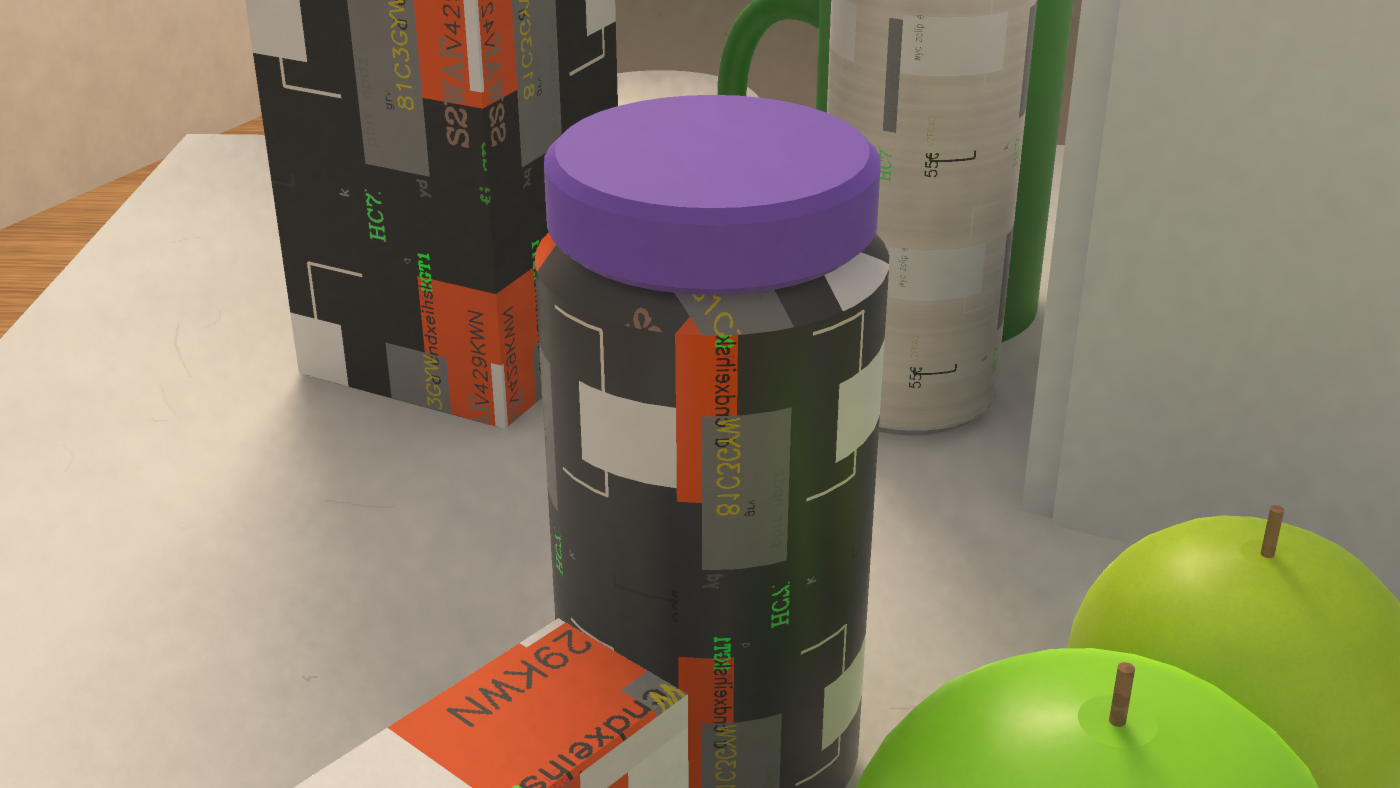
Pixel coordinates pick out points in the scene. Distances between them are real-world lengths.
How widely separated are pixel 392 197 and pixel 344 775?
0.785 ft

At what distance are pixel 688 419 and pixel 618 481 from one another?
20 millimetres

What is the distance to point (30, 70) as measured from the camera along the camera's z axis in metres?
2.76

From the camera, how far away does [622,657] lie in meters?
0.25

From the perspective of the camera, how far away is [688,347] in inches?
10.00

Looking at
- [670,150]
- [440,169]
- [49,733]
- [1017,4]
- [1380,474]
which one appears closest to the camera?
[670,150]

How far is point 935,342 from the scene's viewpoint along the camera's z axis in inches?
17.11

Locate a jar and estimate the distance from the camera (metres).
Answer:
[719, 416], 0.260 metres

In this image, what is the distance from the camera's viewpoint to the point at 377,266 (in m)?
0.45

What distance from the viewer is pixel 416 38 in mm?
408

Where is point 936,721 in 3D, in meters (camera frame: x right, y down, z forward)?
(0.037, 0.051, 0.248)

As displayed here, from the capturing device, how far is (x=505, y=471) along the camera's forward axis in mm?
437

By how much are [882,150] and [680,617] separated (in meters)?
0.17

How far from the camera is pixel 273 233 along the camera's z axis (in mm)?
578

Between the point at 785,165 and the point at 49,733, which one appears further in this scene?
the point at 49,733

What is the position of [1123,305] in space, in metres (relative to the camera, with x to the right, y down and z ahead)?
(0.101, -0.021, 0.378)

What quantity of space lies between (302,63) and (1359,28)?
10.41 inches

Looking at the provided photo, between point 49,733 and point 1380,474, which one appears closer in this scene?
point 49,733
